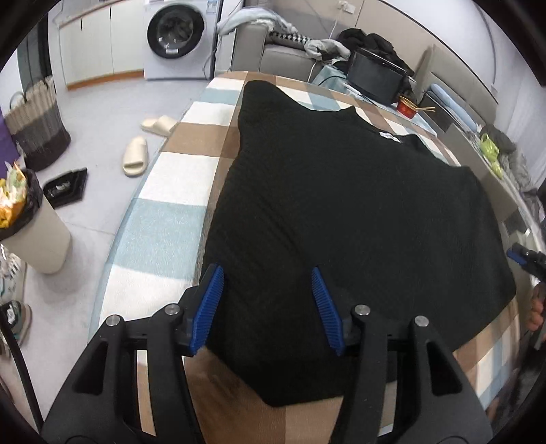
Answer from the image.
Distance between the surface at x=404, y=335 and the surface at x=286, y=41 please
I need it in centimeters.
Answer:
179.4 centimeters
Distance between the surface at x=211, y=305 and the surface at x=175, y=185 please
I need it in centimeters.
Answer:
13.3 centimeters
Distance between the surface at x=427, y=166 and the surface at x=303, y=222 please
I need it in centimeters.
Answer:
28.8 centimeters
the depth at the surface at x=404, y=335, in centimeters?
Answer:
6.0 centimeters
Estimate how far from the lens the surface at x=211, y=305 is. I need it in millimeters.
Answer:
94 millimeters
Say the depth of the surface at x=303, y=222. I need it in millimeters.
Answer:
159 millimeters
